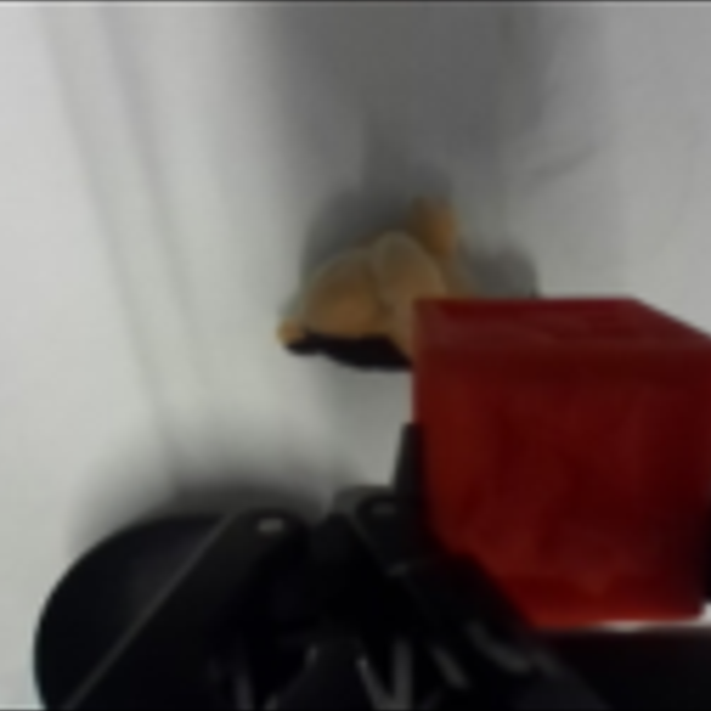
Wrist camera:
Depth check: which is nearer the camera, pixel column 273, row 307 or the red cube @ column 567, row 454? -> the red cube @ column 567, row 454
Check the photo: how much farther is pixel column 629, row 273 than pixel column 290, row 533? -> approximately 21.7 cm
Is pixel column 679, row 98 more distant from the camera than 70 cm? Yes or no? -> no
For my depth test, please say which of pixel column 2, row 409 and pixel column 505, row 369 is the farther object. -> pixel column 2, row 409
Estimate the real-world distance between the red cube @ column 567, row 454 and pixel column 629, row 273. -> approximately 23.9 cm
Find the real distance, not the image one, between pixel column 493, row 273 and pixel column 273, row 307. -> approximately 10.9 cm
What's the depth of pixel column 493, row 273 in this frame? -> approximately 33.0 cm
